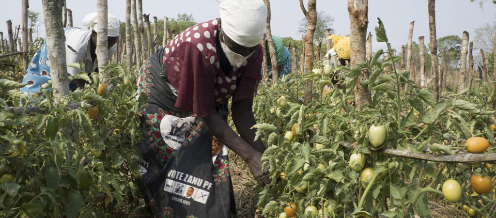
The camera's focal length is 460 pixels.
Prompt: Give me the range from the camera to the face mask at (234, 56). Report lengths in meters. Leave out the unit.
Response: 2.41

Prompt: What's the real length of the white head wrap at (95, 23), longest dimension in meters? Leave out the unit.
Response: 0.29

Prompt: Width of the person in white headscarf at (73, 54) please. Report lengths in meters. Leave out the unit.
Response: 0.41

